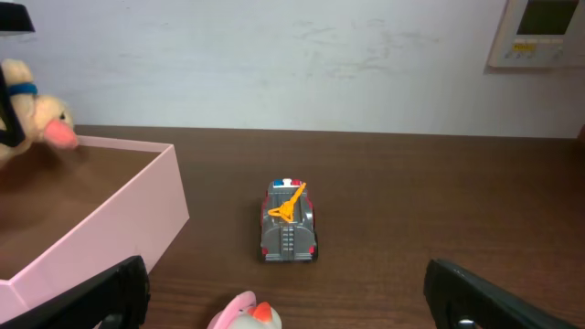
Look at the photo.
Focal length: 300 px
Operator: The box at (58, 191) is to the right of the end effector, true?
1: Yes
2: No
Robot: 2
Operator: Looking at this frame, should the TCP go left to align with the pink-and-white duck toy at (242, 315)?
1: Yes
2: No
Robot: 1
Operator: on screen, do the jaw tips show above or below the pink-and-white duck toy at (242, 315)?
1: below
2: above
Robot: 2
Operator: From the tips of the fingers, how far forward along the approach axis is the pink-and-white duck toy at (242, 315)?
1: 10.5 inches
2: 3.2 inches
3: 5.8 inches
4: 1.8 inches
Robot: 2
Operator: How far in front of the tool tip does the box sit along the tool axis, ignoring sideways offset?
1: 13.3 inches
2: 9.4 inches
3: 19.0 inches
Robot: 2
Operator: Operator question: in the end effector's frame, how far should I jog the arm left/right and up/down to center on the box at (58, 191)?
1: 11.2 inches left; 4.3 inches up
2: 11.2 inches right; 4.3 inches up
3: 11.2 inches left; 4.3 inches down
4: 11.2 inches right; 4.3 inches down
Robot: 3
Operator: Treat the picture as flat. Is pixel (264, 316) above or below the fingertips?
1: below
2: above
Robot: 1
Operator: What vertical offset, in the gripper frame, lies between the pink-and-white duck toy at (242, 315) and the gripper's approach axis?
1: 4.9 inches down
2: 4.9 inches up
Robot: 1
